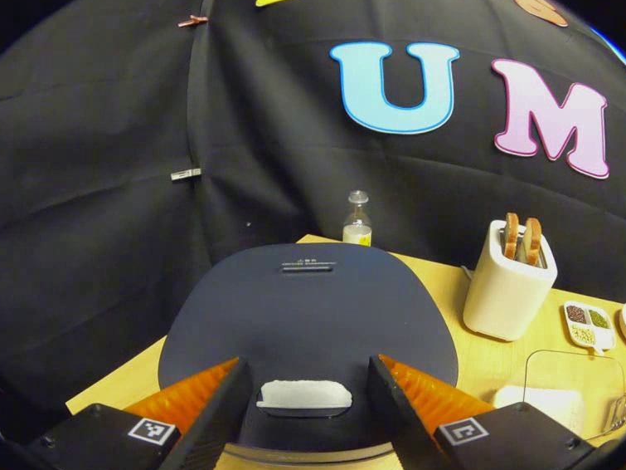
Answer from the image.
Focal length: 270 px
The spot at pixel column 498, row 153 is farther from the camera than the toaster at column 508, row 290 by 153 millimeters.
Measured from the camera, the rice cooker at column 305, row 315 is 193 millimeters away.
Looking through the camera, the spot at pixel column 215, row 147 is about 772 millimeters away.
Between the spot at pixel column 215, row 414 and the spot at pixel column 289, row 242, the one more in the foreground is the spot at pixel column 215, row 414.
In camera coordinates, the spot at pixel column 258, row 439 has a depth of 104 millimeters.
